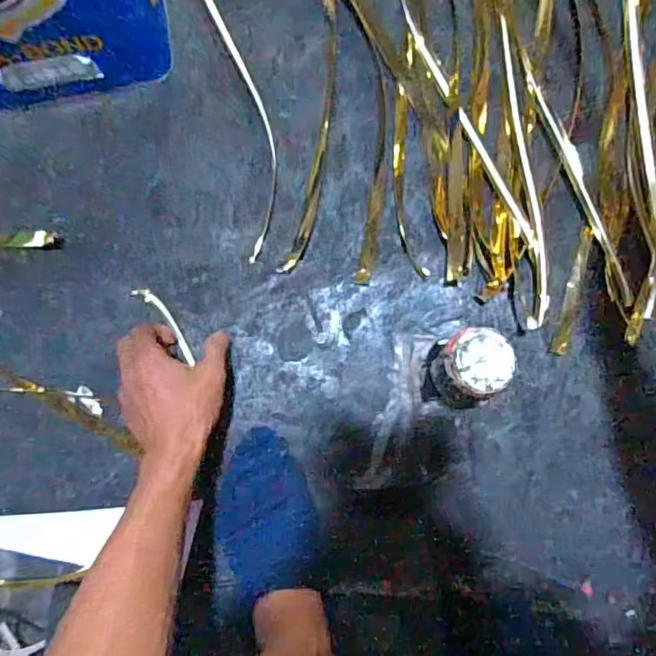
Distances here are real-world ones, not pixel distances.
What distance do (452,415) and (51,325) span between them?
0.43 metres

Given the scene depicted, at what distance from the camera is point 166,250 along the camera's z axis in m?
0.55

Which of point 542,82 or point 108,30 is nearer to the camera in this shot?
point 108,30

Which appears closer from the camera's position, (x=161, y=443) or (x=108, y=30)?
(x=161, y=443)

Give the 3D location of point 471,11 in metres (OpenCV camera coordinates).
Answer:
(0.155, -0.343, 0.549)

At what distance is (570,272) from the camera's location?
0.52 meters

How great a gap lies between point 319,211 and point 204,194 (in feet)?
0.42

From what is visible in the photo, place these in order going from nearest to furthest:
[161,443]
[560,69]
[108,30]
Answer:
[161,443] < [108,30] < [560,69]

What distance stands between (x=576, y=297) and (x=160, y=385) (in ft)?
1.35

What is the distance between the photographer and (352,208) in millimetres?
547

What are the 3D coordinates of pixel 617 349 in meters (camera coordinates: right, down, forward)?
(0.295, 0.022, 0.513)

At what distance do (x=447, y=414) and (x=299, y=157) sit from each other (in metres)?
0.32

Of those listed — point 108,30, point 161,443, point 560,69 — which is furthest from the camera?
point 560,69

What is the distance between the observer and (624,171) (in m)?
0.52

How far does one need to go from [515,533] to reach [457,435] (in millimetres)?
114

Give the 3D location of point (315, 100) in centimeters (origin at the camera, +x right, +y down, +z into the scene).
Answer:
(-1.3, -24.8, 55.8)

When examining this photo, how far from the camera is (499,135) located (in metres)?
0.54

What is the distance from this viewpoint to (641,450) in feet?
1.66

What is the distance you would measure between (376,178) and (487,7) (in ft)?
0.73

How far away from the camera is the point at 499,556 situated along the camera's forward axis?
512 mm

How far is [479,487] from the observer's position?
0.52 metres

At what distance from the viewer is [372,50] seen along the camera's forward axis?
550mm
